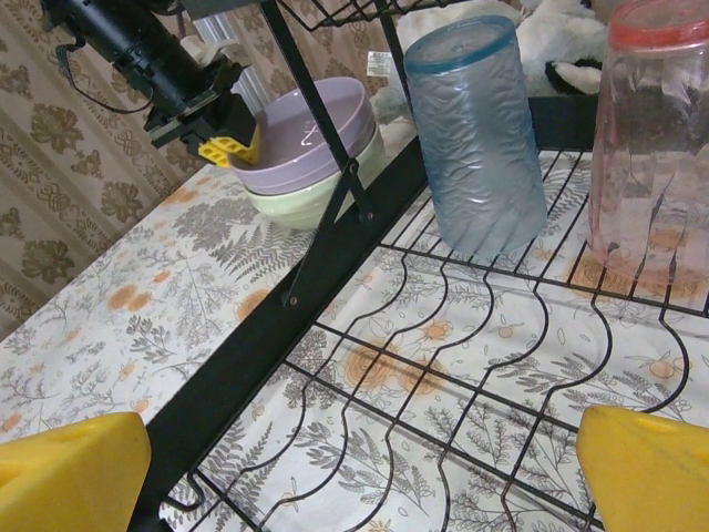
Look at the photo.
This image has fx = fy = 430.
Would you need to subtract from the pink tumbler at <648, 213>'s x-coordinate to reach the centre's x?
Yes.
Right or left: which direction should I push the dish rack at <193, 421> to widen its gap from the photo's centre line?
Left.
